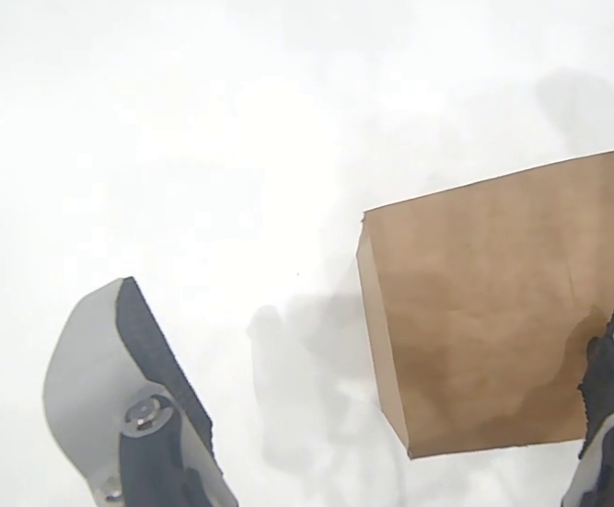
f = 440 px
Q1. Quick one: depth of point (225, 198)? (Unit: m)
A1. roughly 0.231 m

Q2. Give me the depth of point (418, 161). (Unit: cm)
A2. roughly 22.9 cm

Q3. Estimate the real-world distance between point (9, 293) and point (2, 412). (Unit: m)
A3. roughly 0.055 m

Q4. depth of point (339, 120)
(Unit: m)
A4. roughly 0.235 m

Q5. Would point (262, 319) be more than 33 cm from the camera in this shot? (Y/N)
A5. N

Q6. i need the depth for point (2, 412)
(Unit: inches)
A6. roughly 8.6 in

